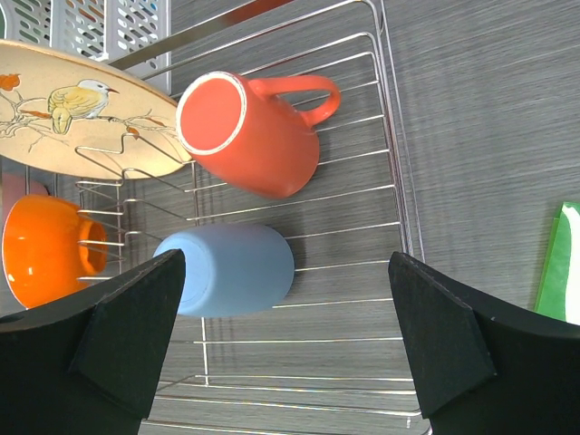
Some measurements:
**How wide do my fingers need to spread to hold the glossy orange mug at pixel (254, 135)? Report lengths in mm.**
75 millimetres

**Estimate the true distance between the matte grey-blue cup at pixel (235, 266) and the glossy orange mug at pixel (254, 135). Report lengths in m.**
0.085 metres

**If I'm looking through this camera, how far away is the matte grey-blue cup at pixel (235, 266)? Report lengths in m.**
0.227 metres

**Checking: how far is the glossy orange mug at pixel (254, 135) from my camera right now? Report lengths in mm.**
226 millimetres

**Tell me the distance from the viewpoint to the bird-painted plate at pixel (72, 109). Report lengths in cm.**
27.7 centimetres

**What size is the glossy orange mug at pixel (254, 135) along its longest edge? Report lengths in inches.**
4.6 inches

